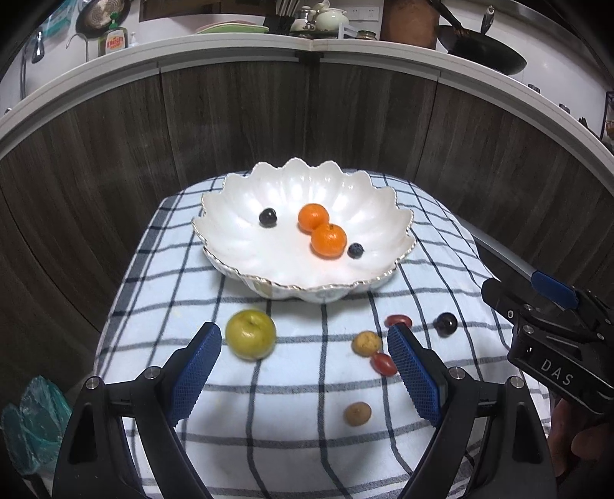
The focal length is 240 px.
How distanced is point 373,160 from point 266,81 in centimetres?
36.5

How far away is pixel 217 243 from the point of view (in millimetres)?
281

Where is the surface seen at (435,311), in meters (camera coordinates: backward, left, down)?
(-0.259, -0.165, 0.062)

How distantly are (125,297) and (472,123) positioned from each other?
2.328 ft

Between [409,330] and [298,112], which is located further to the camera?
[298,112]

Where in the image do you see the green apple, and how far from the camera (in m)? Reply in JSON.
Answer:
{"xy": [250, 335], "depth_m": 0.193}

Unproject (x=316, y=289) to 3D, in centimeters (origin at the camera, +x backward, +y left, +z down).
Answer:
(-19.6, -1.1, 2.3)

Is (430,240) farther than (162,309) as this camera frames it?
Yes

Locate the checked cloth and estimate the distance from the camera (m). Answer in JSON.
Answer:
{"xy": [291, 388], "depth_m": 0.196}

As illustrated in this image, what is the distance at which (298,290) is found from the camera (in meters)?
0.207

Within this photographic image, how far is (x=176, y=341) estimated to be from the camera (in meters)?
0.219

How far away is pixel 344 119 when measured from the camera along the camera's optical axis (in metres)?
0.575

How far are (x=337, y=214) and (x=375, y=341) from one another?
23.0cm

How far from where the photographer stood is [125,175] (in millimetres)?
360

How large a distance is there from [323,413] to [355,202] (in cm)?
31.1

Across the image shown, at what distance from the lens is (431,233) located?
36.3 centimetres

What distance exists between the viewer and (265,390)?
0.193 meters

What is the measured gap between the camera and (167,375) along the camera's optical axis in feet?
0.220

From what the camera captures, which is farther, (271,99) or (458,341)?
(271,99)
